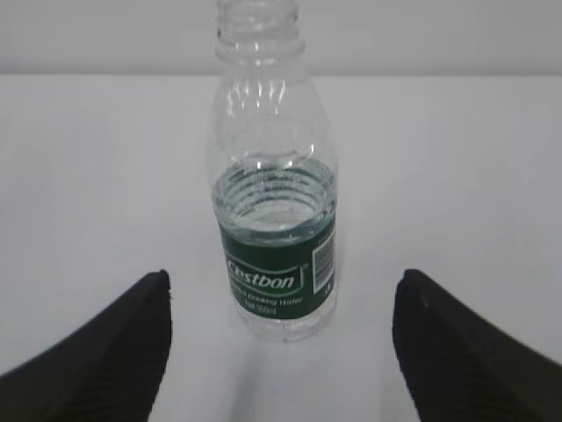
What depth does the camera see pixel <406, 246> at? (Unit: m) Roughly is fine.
0.29 m.
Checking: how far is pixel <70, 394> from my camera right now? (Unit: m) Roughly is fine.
Pixel <70, 394> sits about 0.07 m away.
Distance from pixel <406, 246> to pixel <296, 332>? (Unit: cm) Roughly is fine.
Close to 10 cm.
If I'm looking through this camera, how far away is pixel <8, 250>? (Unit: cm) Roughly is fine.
Roughly 31 cm from the viewpoint.
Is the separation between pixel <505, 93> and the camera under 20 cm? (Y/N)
N.
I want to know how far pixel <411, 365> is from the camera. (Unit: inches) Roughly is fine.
Close to 4 in.
